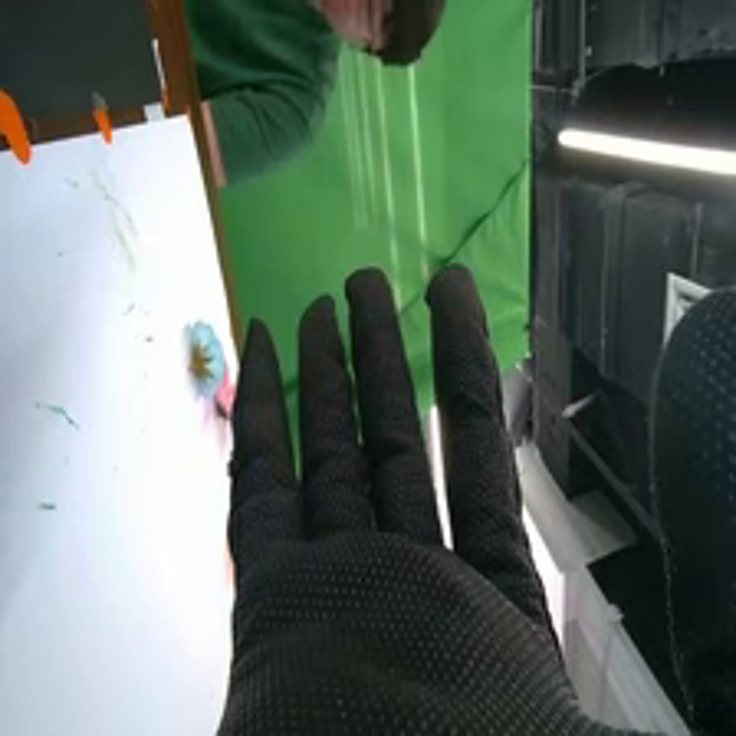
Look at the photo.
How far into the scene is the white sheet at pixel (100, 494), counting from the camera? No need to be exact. approximately 0.2 meters
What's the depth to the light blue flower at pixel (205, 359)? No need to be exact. approximately 0.4 meters
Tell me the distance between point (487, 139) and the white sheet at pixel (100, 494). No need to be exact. approximately 1.7 meters
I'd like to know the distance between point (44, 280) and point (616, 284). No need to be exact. approximately 3.3 meters
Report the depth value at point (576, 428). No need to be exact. approximately 3.7 meters
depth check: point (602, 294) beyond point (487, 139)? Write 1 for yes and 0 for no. 1
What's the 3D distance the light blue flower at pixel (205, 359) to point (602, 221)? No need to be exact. approximately 3.2 meters
